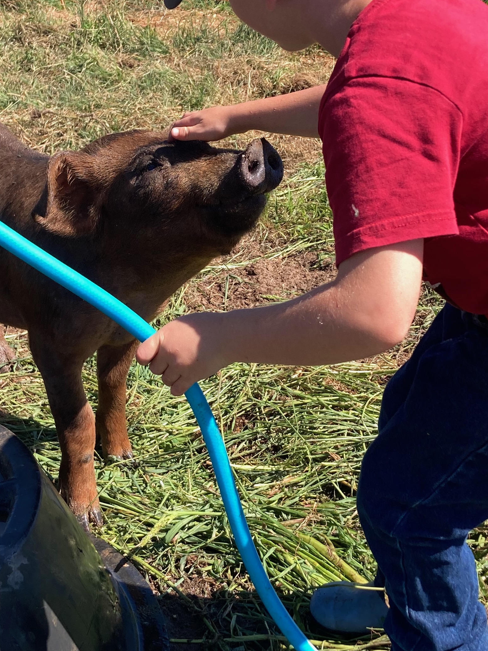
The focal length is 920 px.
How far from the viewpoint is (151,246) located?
2.74m

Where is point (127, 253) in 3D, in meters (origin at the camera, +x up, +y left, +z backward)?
(0.22, 0.36, -2.83)

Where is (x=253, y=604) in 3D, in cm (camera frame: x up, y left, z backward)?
(-81, -3, -269)

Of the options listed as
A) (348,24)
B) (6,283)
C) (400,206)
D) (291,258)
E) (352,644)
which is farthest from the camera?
(291,258)

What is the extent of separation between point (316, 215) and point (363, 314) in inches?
149

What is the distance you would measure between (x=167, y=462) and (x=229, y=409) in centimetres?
36

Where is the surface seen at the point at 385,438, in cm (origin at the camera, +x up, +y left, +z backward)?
(-25, -31, -203)

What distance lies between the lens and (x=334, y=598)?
2.56 m

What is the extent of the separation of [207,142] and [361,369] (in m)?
1.45

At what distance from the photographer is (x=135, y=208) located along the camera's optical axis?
273 cm

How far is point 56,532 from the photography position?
7.23 feet

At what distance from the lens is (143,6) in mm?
10678

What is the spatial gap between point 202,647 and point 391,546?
2.63ft

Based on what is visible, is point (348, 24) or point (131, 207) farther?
point (131, 207)

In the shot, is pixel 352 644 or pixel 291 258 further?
pixel 291 258

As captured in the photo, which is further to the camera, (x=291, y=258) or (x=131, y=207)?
(x=291, y=258)

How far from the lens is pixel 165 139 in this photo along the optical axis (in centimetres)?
279

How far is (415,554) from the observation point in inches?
79.0

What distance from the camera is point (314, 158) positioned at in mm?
6259

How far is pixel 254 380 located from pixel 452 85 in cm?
229

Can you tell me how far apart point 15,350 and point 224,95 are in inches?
155

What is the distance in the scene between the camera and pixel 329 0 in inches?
69.2

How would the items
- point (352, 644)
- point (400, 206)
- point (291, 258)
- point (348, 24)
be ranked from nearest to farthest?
point (400, 206), point (348, 24), point (352, 644), point (291, 258)
